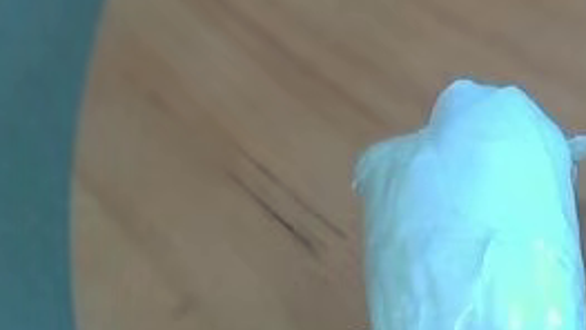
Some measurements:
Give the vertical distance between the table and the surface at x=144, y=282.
Its height is 0.0 cm.
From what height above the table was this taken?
It's 21.8 cm up.
